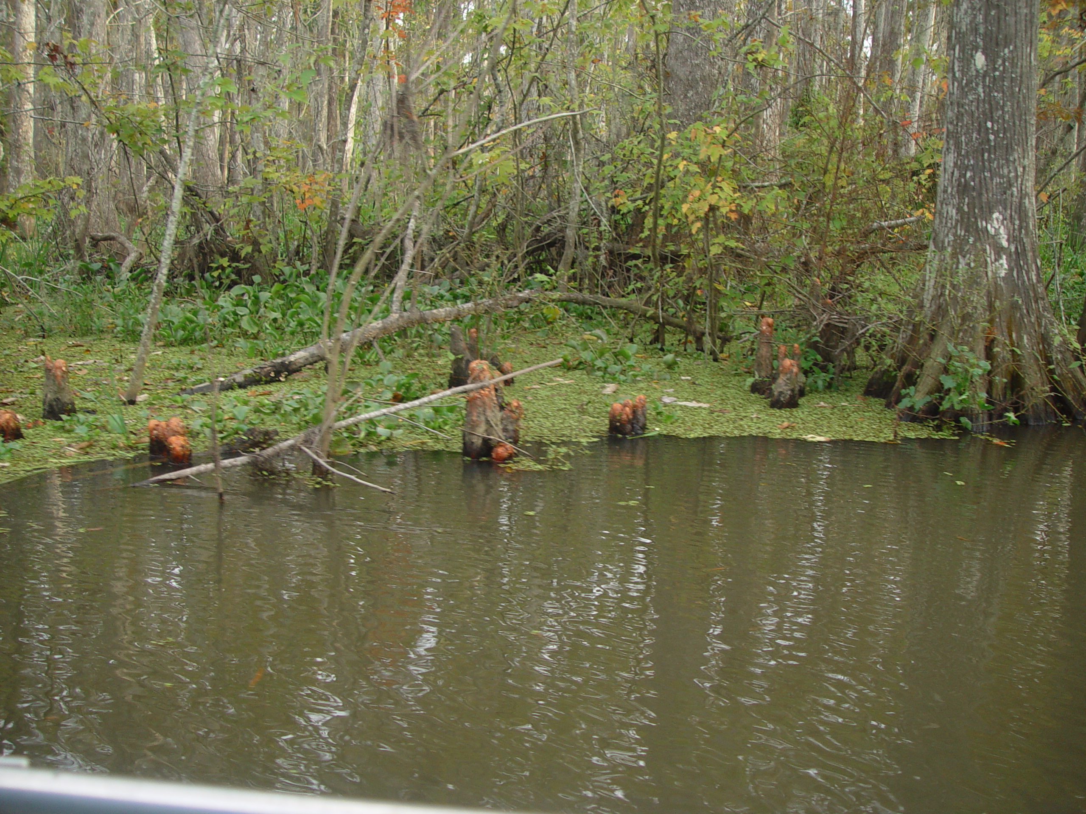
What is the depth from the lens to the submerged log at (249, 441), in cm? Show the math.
Edges: (221, 449), (278, 431)
Actual size across the view ≈ 31.8 cm
Apparent size = √((278 − 221)² + (449 − 431)²) = 60 px
Focal length ≈ 910 px
Depth = focal length × actual size ÷ apparent size = 910 × 31.8 ÷ 60 = 482.3 cm
